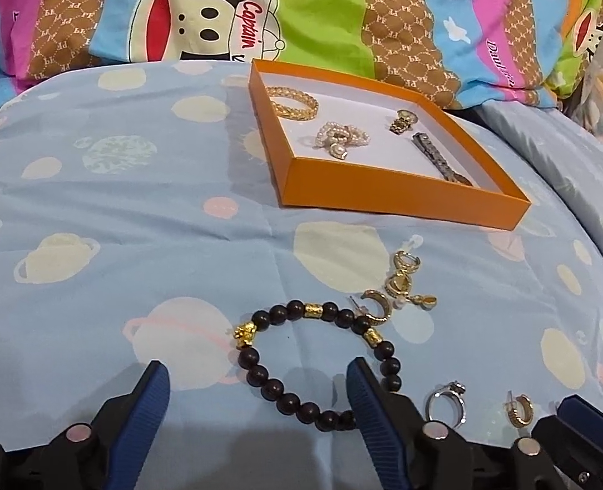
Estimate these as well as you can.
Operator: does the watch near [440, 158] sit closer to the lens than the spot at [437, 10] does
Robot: Yes.
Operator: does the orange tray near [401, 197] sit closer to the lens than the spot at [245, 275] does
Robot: No.
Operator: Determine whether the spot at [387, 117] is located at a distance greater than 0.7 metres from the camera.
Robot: No.
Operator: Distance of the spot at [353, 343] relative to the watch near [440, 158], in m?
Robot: That's roughly 0.226 metres.
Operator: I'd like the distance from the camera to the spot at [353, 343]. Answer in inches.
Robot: Estimated at 5.7 inches.
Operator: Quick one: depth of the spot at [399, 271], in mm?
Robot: Roughly 181 millimetres.
